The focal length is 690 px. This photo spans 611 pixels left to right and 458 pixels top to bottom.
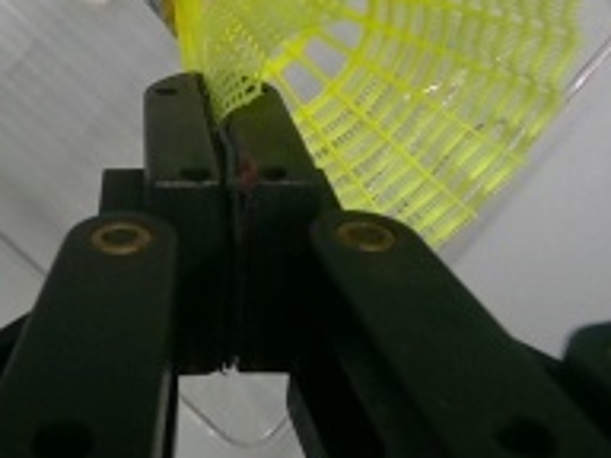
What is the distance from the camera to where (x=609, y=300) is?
11.34 inches

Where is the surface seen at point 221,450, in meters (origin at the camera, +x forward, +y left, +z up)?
(0.255, 0.032, -0.080)

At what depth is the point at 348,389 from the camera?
0.264 ft

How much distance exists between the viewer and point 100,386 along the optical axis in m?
0.06

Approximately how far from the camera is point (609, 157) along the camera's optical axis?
28.3 centimetres

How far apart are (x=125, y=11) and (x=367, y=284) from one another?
0.623 ft

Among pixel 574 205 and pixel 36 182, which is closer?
pixel 36 182

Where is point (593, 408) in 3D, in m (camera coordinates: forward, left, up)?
(0.068, -0.025, -0.016)

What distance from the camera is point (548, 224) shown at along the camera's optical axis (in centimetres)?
27.9

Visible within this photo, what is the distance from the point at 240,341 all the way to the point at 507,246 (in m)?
0.20

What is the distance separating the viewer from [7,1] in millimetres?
221

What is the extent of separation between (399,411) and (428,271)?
2.0 cm

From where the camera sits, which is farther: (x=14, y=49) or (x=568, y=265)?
(x=568, y=265)

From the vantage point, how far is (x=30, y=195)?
0.23 m

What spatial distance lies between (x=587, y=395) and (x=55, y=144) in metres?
0.20

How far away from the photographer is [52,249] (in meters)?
0.23

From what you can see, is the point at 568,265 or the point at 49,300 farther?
the point at 568,265
